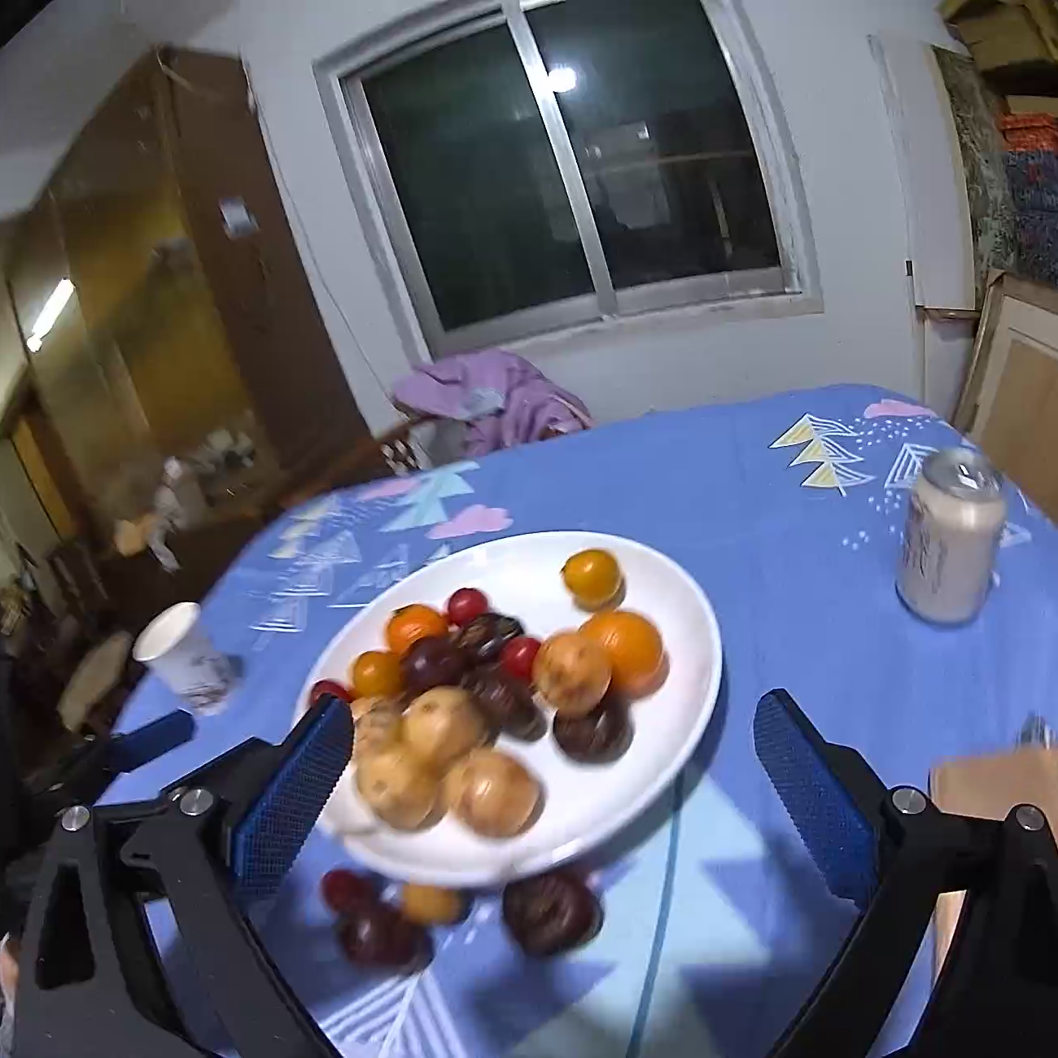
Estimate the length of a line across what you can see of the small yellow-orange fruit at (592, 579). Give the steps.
Physical size ≈ 3.7 cm
Edges: (566, 590), (621, 569)
Size in pixels = √((621 − 566)² + (590 − 569)²) = 59 px
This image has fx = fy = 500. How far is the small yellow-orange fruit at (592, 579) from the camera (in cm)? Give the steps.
Distance from the camera = focal length × physical size / size in pixels = 500 × 3.7 / 59 = 31.4 cm
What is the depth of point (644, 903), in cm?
17.6
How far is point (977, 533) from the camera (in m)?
0.194
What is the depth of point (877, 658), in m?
0.238
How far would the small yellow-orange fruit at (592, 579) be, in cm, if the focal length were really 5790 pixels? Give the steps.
Distance from the camera = focal length × physical size / size in pixels = 5790 × 3.7 / 59 = 363.1 cm
